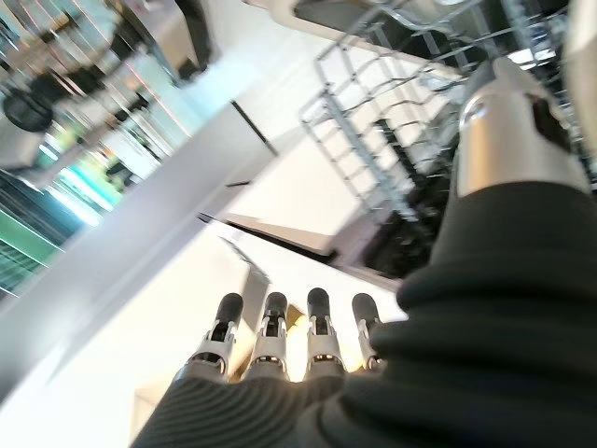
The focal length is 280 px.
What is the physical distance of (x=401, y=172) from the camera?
53.0 cm

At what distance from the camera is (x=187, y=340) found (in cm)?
123.5

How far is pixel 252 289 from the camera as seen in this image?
1237mm

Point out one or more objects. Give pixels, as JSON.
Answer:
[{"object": "wire rack", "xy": [372, 139]}]
